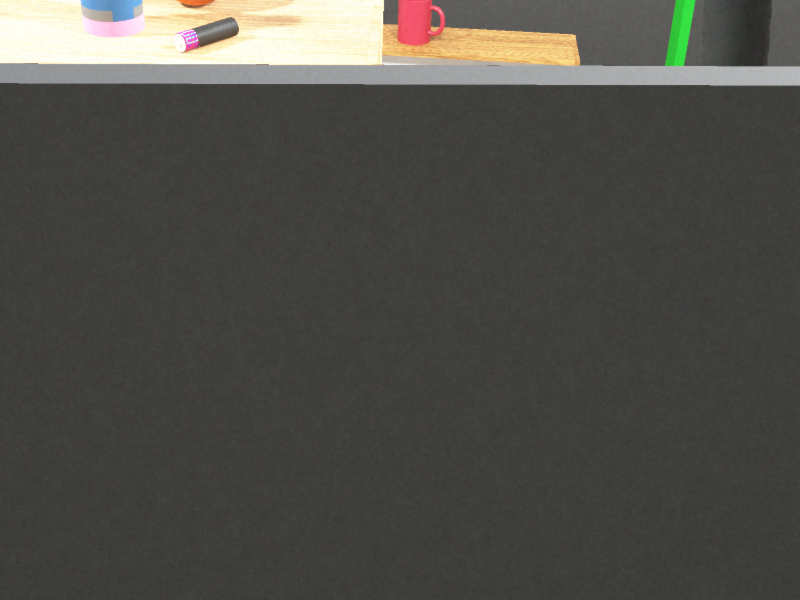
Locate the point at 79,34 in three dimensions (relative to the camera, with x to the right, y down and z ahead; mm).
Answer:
(-304, -252, 1092)

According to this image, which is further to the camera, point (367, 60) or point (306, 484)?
point (367, 60)

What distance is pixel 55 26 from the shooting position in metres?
1.108

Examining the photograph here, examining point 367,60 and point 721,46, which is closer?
point 721,46

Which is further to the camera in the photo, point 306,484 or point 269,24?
point 269,24

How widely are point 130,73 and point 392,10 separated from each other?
3748 millimetres

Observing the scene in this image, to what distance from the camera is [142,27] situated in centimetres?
110.7

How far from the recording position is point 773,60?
3.775 metres

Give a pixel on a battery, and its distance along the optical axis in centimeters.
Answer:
(206, 34), 106.7 centimeters

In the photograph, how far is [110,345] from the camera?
488mm

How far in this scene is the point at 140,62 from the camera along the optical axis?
1.038 m

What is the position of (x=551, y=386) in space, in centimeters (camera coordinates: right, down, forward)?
(6.8, 3.9, 51.9)

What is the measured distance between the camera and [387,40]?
2.510m

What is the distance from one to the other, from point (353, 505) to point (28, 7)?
0.799 meters

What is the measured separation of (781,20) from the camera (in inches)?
162.16

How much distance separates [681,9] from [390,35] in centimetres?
124.0

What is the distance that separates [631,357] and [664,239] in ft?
0.199

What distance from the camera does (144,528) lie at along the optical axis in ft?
1.791
